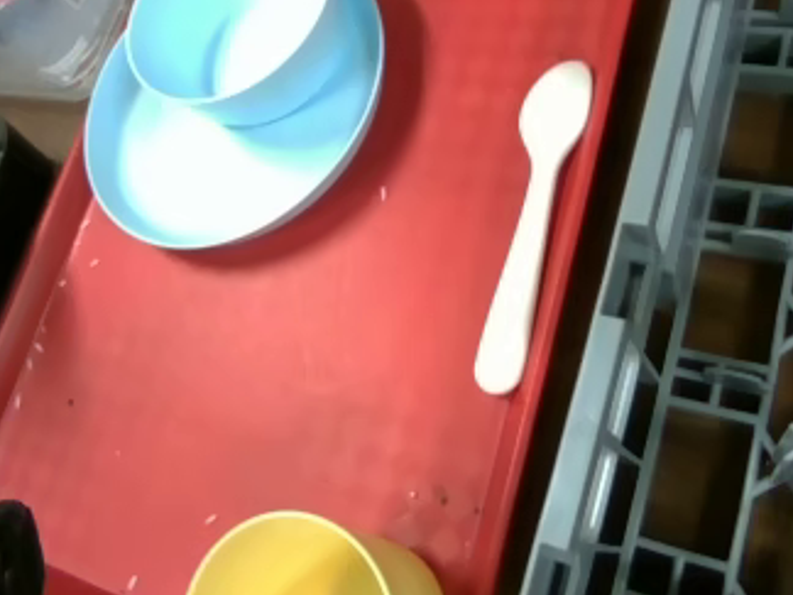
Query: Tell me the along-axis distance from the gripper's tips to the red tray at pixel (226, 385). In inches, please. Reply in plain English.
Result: The forward distance from the fingertips along the approach axis to the red tray at pixel (226, 385) is 10 inches.
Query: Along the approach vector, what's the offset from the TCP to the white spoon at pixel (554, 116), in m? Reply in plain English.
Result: Ignoring sideways offset, the white spoon at pixel (554, 116) is ahead of the fingertips along the gripper's pointing direction by 0.28 metres.
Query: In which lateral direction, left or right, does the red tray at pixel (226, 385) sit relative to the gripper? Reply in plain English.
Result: Relative to the end effector, the red tray at pixel (226, 385) falls on the left.
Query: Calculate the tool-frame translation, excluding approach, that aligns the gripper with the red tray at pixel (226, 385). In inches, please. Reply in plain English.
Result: The in-plane displacement from the gripper axis to the red tray at pixel (226, 385) amounts to 4 inches left and 6 inches down.
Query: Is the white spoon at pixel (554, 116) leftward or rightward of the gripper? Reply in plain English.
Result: The lateral correction needed for the white spoon at pixel (554, 116) is to the right.
